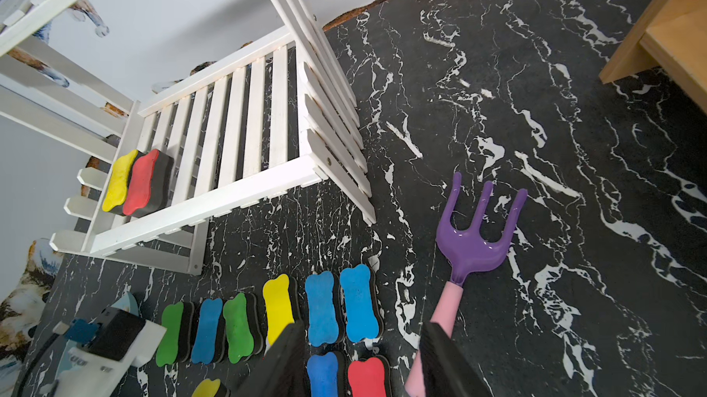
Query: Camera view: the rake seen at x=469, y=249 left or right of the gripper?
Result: Right
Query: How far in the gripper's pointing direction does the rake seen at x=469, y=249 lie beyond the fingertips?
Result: 0.15 metres
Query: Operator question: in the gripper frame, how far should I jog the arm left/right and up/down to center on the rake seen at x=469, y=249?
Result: Right: 0.11 metres / down: 0.09 metres
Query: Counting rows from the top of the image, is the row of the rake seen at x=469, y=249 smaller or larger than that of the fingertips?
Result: Smaller
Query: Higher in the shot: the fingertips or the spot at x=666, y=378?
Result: The fingertips
